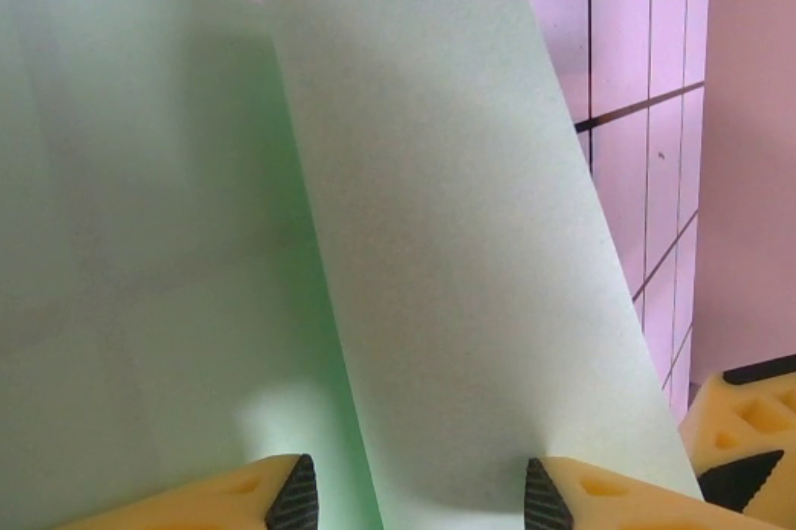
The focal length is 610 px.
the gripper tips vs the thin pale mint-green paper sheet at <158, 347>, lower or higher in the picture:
lower
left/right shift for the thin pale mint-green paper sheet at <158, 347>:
left by 36 millimeters
